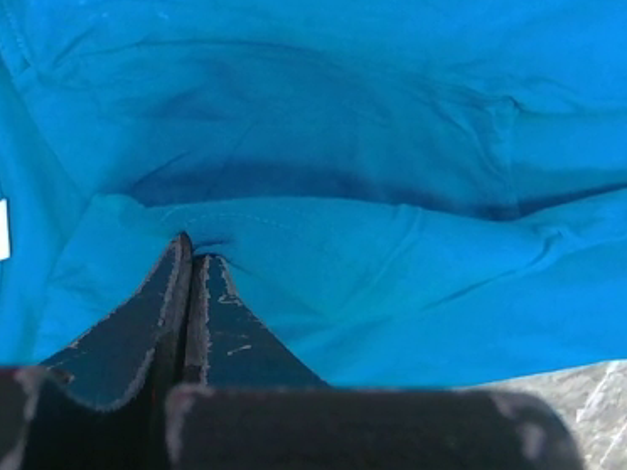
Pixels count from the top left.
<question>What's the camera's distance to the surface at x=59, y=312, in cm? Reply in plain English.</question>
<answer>The surface at x=59, y=312 is at a depth of 27.7 cm.</answer>
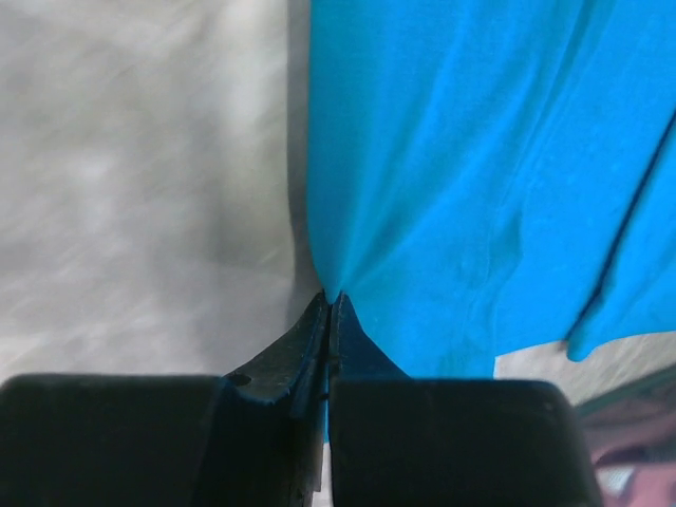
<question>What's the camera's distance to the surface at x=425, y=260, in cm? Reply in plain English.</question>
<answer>The surface at x=425, y=260 is at a depth of 16.5 cm.</answer>
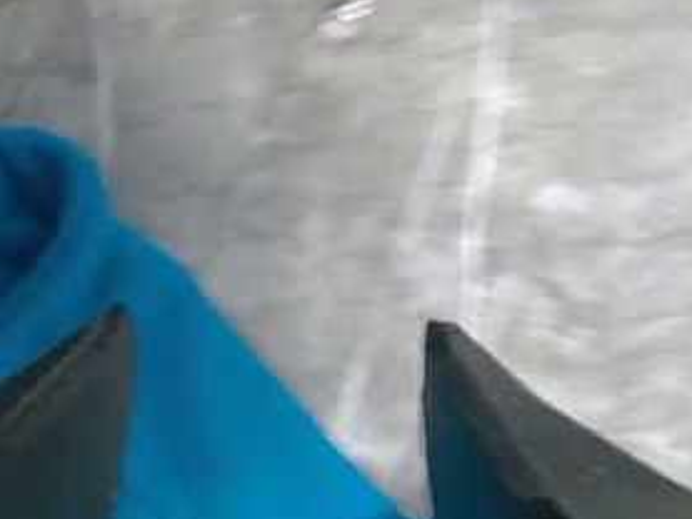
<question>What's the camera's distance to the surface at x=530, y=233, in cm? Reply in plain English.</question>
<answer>The surface at x=530, y=233 is at a depth of 26.3 cm.</answer>
